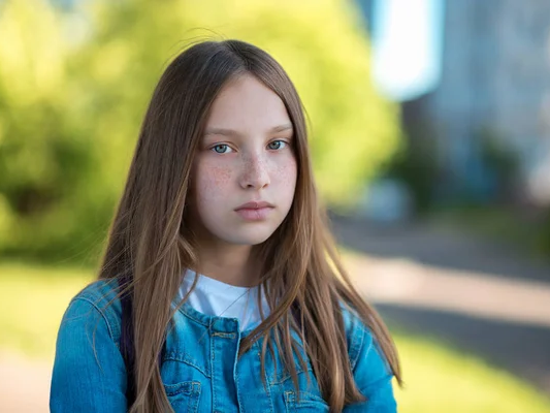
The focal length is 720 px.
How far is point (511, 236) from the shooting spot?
1435 centimetres

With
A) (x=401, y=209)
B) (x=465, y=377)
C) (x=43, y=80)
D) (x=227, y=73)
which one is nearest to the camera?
(x=227, y=73)

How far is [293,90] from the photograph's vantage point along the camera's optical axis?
158 cm

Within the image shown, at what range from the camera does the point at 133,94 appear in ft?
27.0

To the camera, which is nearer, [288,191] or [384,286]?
[288,191]

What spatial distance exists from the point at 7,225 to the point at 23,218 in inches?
9.7

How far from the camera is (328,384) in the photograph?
156 centimetres

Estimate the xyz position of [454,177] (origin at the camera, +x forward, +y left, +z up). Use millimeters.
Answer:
(24239, -6078, 996)

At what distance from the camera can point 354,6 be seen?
12.4 metres

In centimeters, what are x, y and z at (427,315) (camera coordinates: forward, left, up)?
(712, -152, -108)

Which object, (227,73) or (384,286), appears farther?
(384,286)

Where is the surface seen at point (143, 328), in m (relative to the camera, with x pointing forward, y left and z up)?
(1.43, 0.26, -0.24)

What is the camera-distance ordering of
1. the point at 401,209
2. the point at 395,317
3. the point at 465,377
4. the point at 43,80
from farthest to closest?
the point at 401,209 → the point at 43,80 → the point at 395,317 → the point at 465,377

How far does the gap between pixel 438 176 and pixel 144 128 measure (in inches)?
905

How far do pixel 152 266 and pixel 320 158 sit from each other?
9.14 metres

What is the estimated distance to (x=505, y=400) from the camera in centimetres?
459

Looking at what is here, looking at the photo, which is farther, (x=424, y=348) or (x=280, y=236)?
(x=424, y=348)

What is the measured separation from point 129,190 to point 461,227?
17.4 m

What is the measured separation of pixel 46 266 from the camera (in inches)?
328

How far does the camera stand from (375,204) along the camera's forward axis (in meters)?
22.3

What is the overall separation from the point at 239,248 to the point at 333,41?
28.0 feet

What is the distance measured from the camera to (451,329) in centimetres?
652

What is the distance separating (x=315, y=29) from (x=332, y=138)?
67.5 inches
